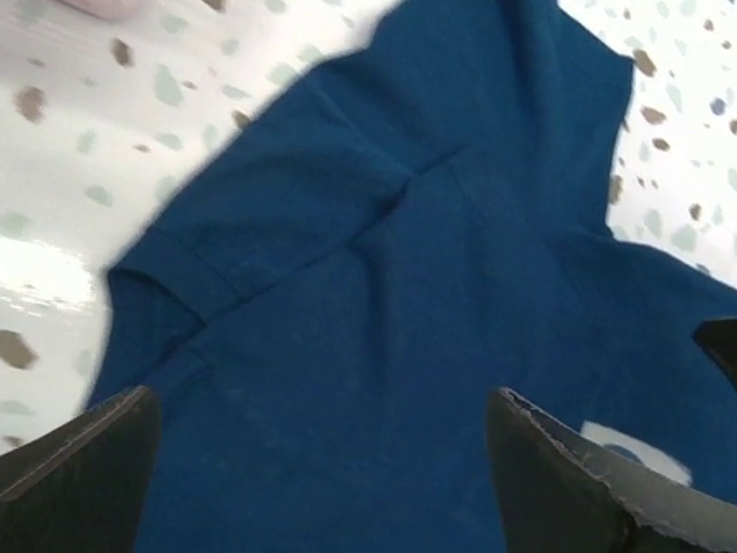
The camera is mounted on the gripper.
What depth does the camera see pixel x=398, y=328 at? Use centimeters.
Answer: 33.9 centimeters
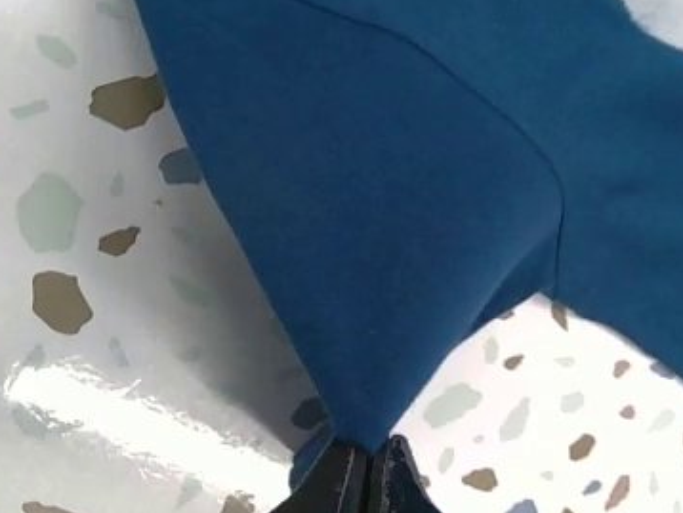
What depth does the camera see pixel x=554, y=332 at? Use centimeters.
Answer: 32.0 centimeters
